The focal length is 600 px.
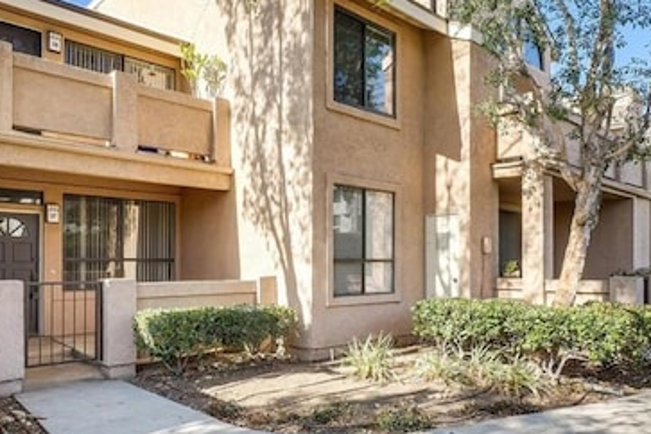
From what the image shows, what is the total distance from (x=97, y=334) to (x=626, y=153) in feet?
29.5

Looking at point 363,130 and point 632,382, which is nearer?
point 632,382

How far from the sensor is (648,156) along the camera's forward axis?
10759mm

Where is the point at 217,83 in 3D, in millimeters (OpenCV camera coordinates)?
(-2125, -2613, 11622)

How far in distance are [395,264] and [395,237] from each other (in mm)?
522

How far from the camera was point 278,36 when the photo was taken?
10.7 meters

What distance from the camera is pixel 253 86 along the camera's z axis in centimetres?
1111

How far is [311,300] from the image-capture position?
392 inches

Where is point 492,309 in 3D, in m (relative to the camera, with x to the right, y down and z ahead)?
(2.42, 1.36, 9.02)

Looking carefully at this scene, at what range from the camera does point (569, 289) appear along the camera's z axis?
9.83 metres

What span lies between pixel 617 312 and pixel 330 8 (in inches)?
260

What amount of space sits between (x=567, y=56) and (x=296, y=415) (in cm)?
726

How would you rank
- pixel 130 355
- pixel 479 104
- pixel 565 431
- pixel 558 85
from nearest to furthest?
pixel 565 431 → pixel 130 355 → pixel 558 85 → pixel 479 104

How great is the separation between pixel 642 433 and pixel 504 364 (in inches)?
89.0

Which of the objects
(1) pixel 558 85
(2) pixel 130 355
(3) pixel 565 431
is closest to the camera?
(3) pixel 565 431

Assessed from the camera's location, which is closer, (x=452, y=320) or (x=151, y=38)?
(x=452, y=320)

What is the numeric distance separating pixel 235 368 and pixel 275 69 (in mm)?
5238

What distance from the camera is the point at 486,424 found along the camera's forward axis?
6343 millimetres

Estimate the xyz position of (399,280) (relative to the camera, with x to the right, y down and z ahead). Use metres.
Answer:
(1.40, 1.24, 11.81)

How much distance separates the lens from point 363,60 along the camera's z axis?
1143 centimetres

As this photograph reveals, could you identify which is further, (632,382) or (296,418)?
(632,382)

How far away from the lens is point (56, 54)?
11.1 metres

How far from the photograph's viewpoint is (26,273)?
10.6 m
